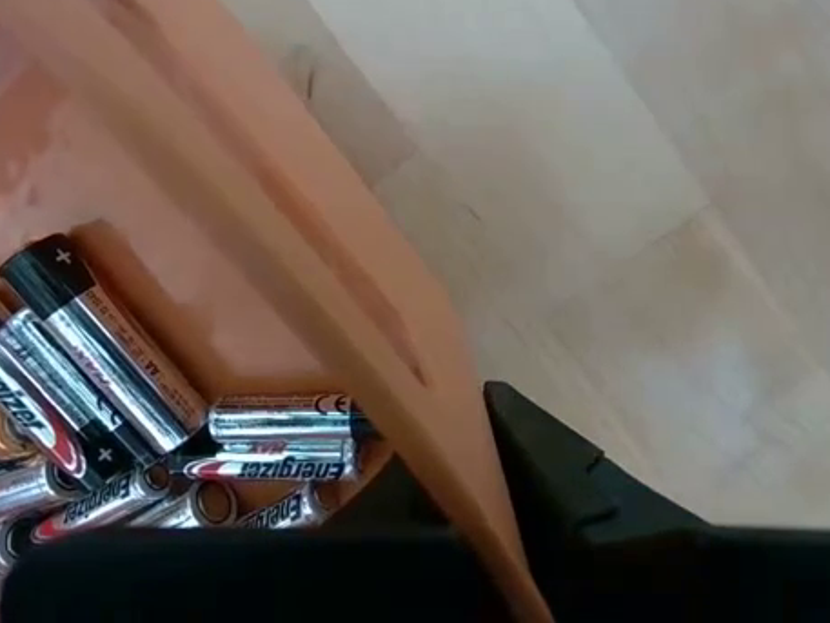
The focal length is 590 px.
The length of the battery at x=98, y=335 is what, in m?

Roughly 0.06m at its longest.

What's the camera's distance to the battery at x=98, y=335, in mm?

131mm from the camera.

